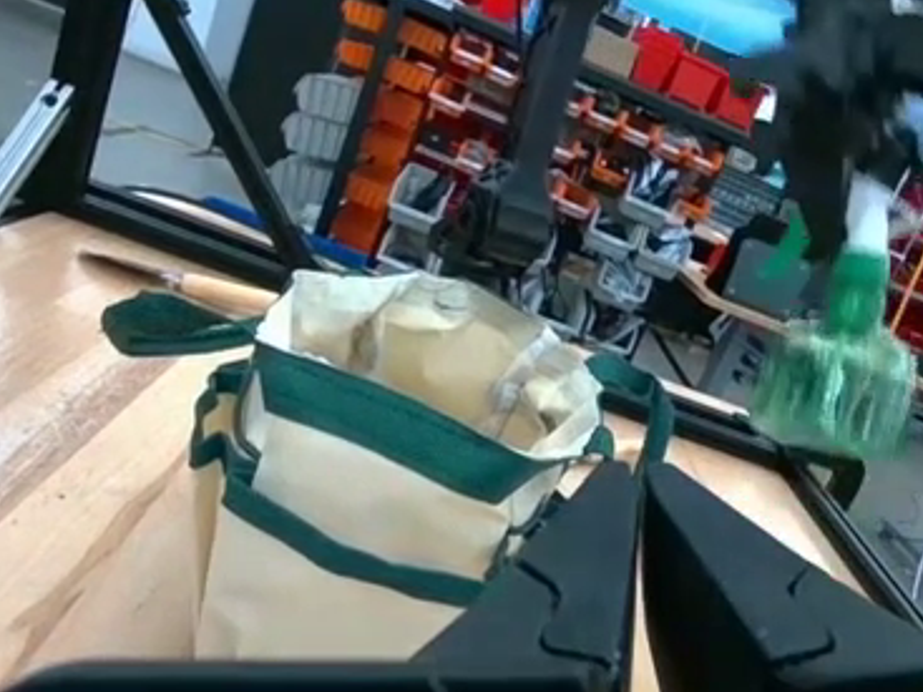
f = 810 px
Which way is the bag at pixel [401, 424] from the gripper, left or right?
left
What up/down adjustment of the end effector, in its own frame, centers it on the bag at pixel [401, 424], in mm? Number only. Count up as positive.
-54
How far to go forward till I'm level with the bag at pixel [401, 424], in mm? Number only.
135
